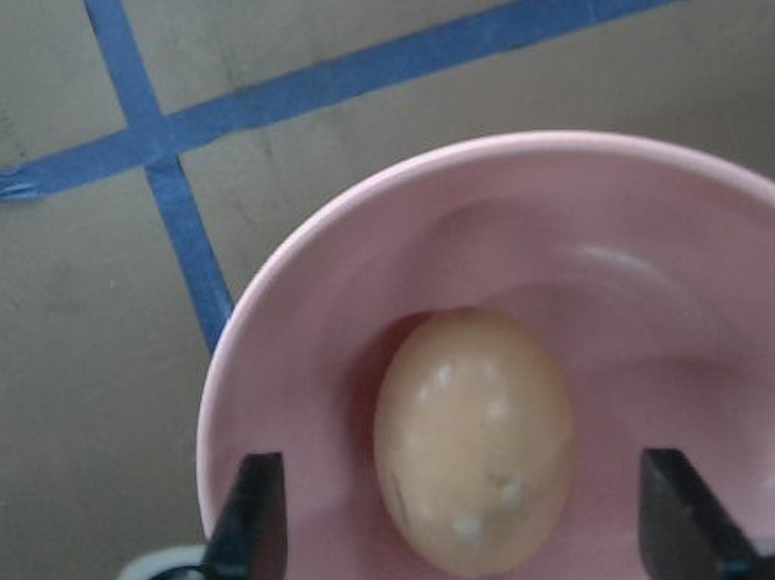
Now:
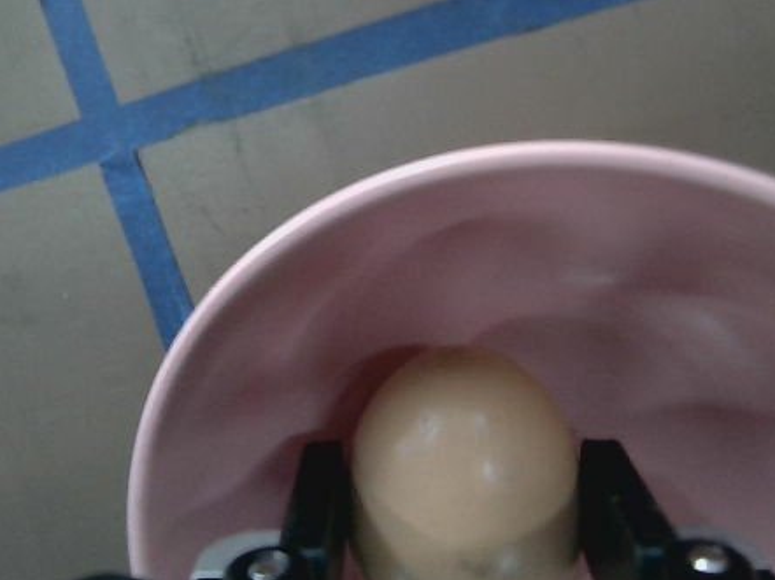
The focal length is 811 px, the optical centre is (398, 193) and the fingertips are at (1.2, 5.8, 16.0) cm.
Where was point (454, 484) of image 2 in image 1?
[467, 428]
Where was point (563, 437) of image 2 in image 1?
[560, 382]
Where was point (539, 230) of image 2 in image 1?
[529, 213]
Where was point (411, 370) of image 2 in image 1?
[428, 329]
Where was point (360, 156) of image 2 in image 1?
[374, 156]
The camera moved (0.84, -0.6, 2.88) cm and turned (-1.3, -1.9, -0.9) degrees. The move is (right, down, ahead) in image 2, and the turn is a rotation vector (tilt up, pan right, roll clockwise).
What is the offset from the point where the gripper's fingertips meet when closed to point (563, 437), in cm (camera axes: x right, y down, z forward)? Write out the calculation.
Match in image 1: (560, 382)
Lens distortion: small
With the camera's turn undone = (560, 382) rotated by (1.3, 1.9, 0.9) degrees = (584, 367)
Shift in y = 367 - 437 = -70 px
Pixels from centre = 367 - 193 = 174 px
Depth = (focal length × move down - pixels from centre × move ahead) / shift = (811 × (-0.6) - 174 × 2.88) / (-70) = (-486.6 - 501.12) / (-70) = -987.72 / (-70) = 14.1 cm
Right of the camera = (x - centre x) × depth / focal length = (563 - 398) × 14.1 / 811 = 2.9 cm
Down from the camera = (y - centre y) × depth / focal length = (437 - 193) × 14.1 / 811 = 4.2 cm
From the fingertips = (right, down, depth) - fingertips = (2.9, 4.2, 14.1) - (1.2, 5.8, 16.0) = (1.7, -1.6, -1.9) cm
Between the fingers? maybe
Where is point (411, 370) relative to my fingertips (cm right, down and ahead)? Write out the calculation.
Match in image 1: (428, 329)
Lens distortion: small
With the camera's turn undone = (428, 329) rotated by (1.3, 1.9, 0.9) degrees = (453, 311)
Shift in y = 311 - 370 = -59 px
Pixels from centre = 311 - 193 = 118 px
Depth = (focal length × move down - pixels from centre × move ahead) / shift = (811 × (-0.6) - 118 × 2.88) / (-59) = (-486.6 - 339.84) / (-59) = -826.44 / (-59) = 14.0 cm
Right of the camera = (x - centre x) × depth / focal length = (411 - 398) × 14.0 / 811 = 0.2 cm
Down from the camera = (y - centre y) × depth / focal length = (370 - 193) × 14.0 / 811 = 3.1 cm
From the fingertips = (right, down, depth) - fingertips = (0.2, 3.1, 14.0) - (1.2, 5.8, 16.0) = (-1.0, -2.7, -2.0) cm
Between the fingers? no
